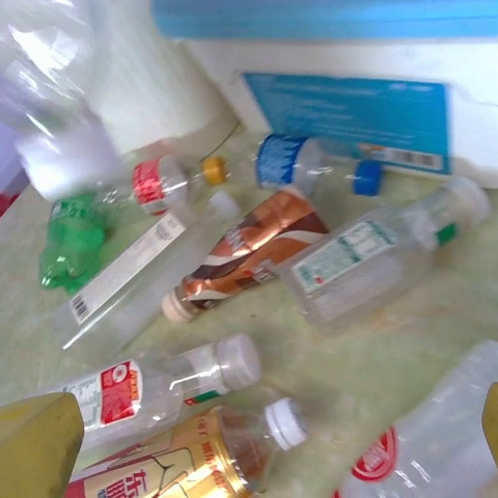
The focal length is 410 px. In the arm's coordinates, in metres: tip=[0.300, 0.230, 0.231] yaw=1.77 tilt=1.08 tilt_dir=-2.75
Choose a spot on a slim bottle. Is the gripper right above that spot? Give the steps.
Slim bottle: at (370, 259)
Where the gripper would land: (386, 478)
Gap right in the picture: about 0.013 m (as if seen from straight overhead; perspective puts the point's pixel left of the landing spot)
Gap up in the picture: about 0.133 m
Picture right, in the arm's axes = (cos(yaw), sin(yaw)) = (cos(1.77), sin(1.77)) = (-0.198, 0.980)
Picture up, in the arm's axes = (-sin(yaw), cos(yaw)) = (-0.980, -0.198)
Move = gap right * picture right + gap up * picture up = 0.013 * (-0.198, 0.980) + 0.133 * (-0.980, -0.198) = (-0.133, -0.014) m
Target = tip + move = (0.300, 0.230) + (-0.133, -0.014) = (0.167, 0.216) m
Distance to move = sqrt((-0.133)^2 + (-0.014)^2) = 0.134 m
Lined up (within 0.02 m)? 0.134 >= 0.02, so no
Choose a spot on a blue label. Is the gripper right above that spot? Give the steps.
Blue label: at (391, 121)
Where the gripper would land: (386, 478)
Gap right in the picture: about 0.050 m
Gap up in the picture: about 0.243 m
Picture right, in the arm's axes = (cos(yaw), sin(yaw)) = (cos(1.77), sin(1.77)) = (-0.198, 0.980)
Picture up, in the arm's axes = (-sin(yaw), cos(yaw)) = (-0.980, -0.198)
Move = gap right * picture right + gap up * picture up = 0.050 * (-0.198, 0.980) + 0.243 * (-0.980, -0.198) = (-0.248, 0.001) m
Target = tip + move = (0.300, 0.230) + (-0.248, 0.001) = (0.052, 0.231) m
Distance to move = sqrt((-0.248)^2 + 0.001^2) = 0.248 m
Lined up (within 0.02 m)? 0.248 >= 0.02, so no
